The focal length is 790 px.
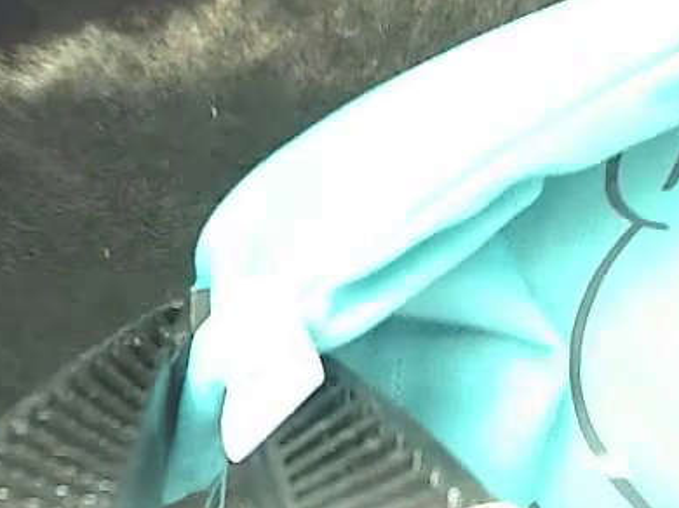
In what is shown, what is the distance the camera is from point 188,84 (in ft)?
0.554

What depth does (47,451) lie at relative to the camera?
0.090 m

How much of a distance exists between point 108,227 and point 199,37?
4.8 centimetres

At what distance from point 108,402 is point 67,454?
10 millimetres

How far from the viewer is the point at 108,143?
173mm

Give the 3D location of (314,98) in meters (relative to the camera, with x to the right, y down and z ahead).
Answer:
(-0.005, -0.033, 0.167)

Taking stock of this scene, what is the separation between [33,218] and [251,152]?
53mm

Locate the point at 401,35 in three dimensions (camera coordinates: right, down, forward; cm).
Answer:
(1.3, -4.5, 16.3)

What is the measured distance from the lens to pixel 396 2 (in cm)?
16.2

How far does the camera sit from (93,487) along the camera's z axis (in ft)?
0.282

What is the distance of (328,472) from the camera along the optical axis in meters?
0.093

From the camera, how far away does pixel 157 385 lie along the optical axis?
107 mm

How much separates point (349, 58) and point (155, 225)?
57mm

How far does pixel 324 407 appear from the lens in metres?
0.104

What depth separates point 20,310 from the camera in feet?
0.595

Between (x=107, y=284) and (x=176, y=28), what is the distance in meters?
0.060

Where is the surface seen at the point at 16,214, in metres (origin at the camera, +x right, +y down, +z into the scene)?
(-0.074, -0.009, 0.177)
